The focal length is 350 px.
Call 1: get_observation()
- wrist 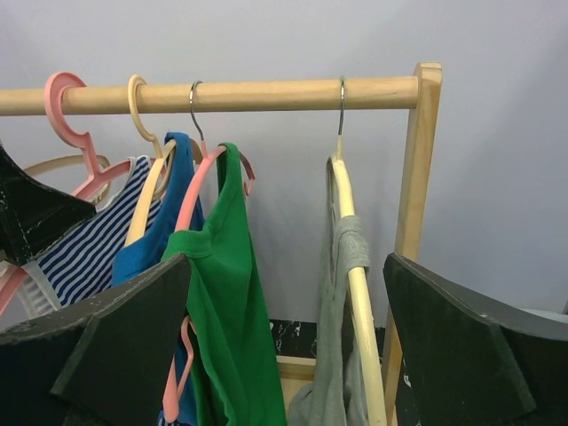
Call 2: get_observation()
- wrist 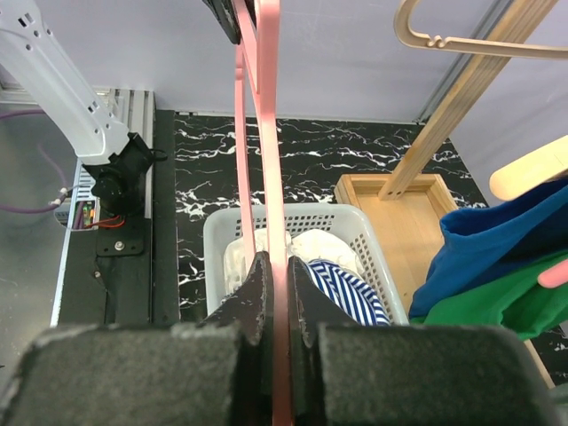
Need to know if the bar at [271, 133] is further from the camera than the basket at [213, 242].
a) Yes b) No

b) No

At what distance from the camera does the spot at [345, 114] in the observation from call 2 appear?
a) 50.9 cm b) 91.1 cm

b) 91.1 cm

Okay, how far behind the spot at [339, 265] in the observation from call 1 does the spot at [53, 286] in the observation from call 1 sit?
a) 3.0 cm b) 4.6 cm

b) 4.6 cm

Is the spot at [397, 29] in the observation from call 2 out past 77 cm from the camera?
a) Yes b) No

b) No

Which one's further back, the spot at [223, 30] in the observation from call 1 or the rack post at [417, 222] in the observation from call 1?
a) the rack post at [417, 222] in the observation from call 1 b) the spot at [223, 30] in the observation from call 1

b) the spot at [223, 30] in the observation from call 1

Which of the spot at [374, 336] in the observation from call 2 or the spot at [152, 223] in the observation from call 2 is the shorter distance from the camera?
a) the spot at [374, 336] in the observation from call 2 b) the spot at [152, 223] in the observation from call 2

a) the spot at [374, 336] in the observation from call 2

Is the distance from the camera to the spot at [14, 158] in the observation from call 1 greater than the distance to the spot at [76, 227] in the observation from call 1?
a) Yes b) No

a) Yes

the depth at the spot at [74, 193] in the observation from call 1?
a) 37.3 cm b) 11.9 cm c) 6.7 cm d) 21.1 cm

a) 37.3 cm

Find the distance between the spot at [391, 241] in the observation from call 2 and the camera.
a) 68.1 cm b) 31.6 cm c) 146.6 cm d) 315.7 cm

a) 68.1 cm

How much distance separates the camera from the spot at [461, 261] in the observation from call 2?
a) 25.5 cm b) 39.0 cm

b) 39.0 cm

